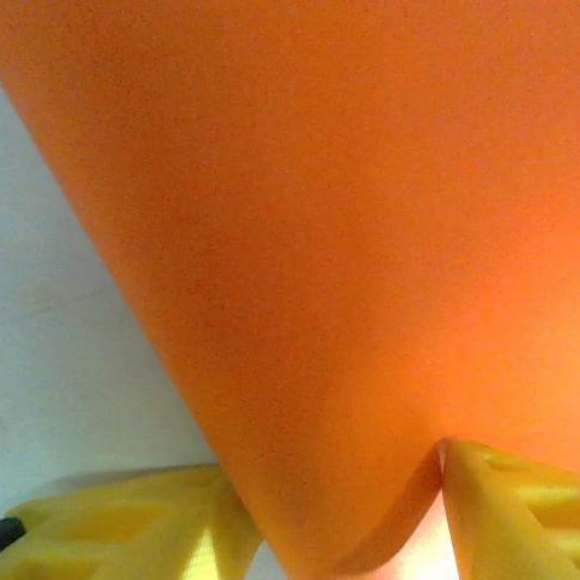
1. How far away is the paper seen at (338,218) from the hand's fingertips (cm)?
5.1 centimeters
